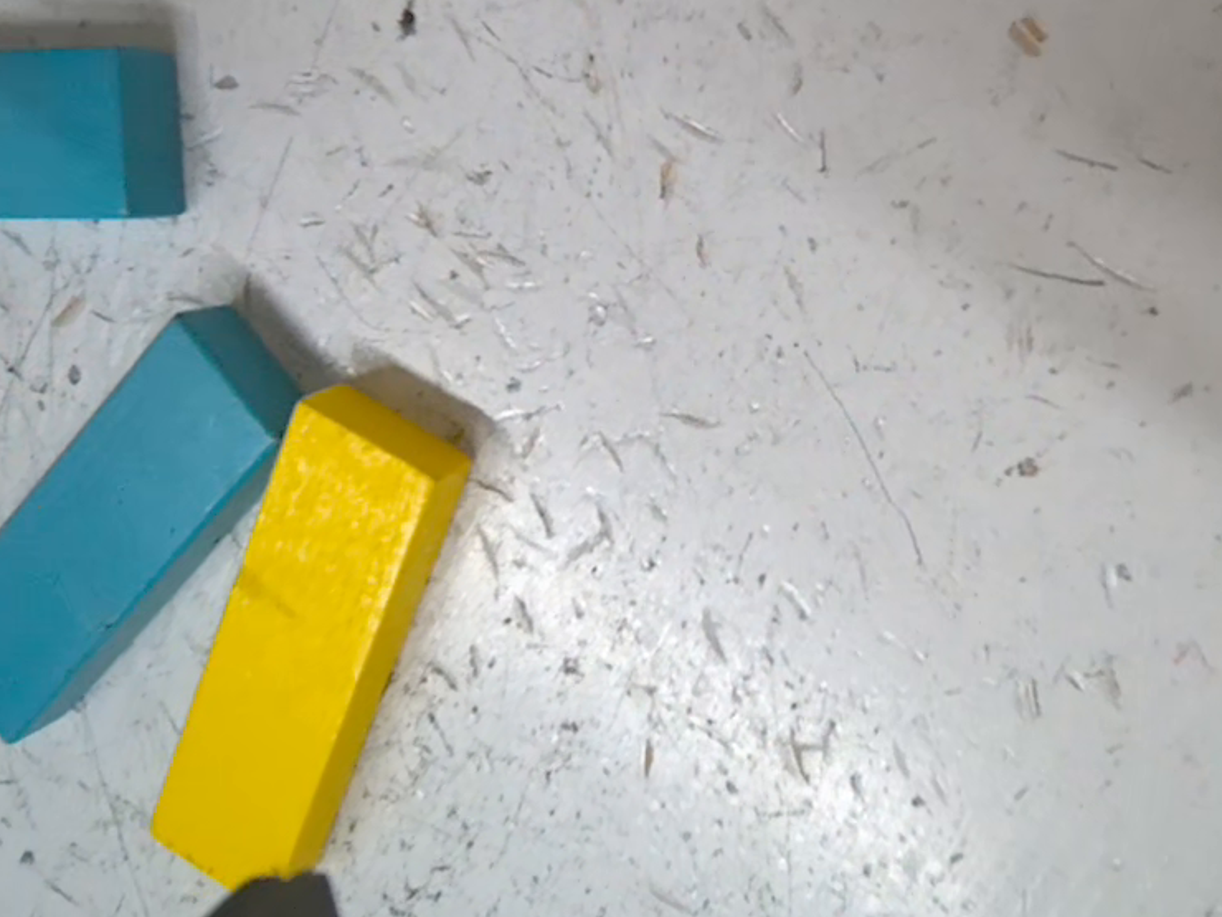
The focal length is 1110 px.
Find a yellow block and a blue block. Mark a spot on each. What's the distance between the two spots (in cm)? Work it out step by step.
Yellow block: pixel (372, 481), depth ≈ 19.4 cm
Blue block: pixel (151, 481), depth ≈ 20.2 cm
Offset across the image ≈ 4.3 cm
Depth offset = 20.2 - 19.4 = 0.8 cm
Distance = √(offset across the image² + depth offset²) = √(4.3² + 0.8²) = 4.4 cm
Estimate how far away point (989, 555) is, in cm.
18.6
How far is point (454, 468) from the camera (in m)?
0.198
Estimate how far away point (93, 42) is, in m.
0.206
